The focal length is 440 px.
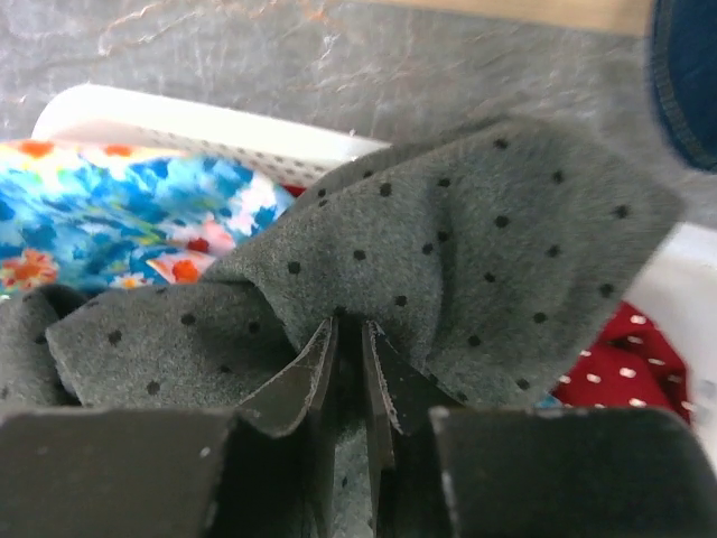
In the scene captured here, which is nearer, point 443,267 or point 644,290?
point 443,267

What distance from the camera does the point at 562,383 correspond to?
0.545 ft

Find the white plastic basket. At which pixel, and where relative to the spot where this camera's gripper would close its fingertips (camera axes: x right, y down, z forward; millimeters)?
(169,118), offset (-87, -93, 58)

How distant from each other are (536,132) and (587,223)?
0.032 m

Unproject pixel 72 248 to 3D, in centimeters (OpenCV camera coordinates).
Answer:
(-15.6, -1.2, 23.7)

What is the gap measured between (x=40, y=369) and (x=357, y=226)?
125 millimetres

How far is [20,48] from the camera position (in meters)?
0.373

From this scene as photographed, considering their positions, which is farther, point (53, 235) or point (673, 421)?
point (53, 235)

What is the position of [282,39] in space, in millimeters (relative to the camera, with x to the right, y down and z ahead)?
(-52, -162, 306)

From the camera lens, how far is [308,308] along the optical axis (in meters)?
0.140

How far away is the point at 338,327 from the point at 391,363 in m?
0.037

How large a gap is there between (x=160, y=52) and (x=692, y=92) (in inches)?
13.46

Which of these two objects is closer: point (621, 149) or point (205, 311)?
point (205, 311)

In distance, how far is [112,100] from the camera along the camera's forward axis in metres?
0.215

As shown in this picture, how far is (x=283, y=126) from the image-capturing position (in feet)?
0.626

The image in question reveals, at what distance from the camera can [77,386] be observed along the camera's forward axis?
0.141 metres

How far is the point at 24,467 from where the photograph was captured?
3.2cm

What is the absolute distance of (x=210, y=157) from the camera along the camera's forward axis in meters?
0.204
